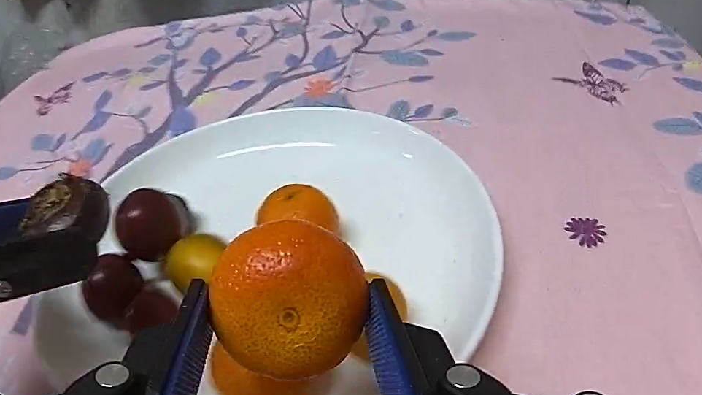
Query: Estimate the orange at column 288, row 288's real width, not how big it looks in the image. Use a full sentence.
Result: To fit around the orange at column 288, row 288, the fingers should spread 4.0 centimeters.
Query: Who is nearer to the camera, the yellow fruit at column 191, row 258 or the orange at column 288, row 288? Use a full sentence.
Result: The yellow fruit at column 191, row 258 and the orange at column 288, row 288 differ in depth, and the closer of them is the orange.
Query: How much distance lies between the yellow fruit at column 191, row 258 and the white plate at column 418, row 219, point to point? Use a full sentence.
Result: Measured in 3D, the distance from the yellow fruit at column 191, row 258 to the white plate at column 418, row 219 is 13.0 centimeters.
